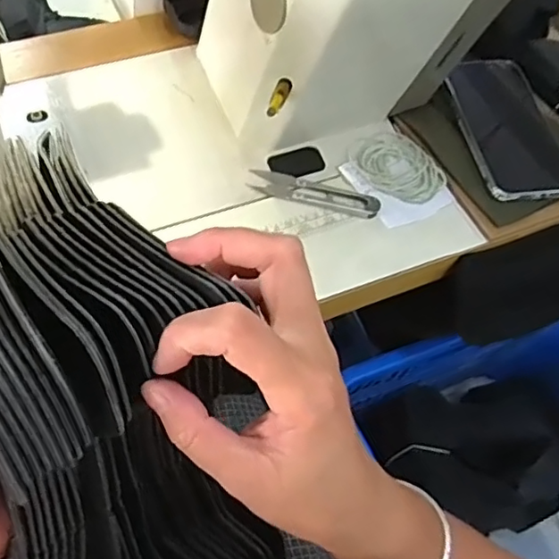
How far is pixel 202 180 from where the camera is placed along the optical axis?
1.718ft

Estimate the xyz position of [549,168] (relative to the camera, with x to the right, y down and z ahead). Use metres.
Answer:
(0.232, -0.098, 0.593)

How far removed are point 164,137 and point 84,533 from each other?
361 mm

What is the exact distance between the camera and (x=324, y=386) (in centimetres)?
22.9

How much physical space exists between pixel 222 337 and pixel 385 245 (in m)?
0.35

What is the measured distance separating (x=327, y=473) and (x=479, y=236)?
14.79 inches

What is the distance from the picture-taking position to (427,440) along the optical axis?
794mm

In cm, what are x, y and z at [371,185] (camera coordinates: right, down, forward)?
(7.5, -8.5, 56.8)

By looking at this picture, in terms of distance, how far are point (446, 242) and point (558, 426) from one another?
463mm

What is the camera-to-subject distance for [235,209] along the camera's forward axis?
52.7 centimetres

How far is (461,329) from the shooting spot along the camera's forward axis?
1.985ft

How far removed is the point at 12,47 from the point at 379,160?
0.36 metres

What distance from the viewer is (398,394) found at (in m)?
0.81

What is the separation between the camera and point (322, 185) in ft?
1.80

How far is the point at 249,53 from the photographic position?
491 millimetres

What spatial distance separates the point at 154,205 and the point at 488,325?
0.34 meters

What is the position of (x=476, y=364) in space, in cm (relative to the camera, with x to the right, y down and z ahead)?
(27.6, 13.0, 93.4)

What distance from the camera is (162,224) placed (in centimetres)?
50.6
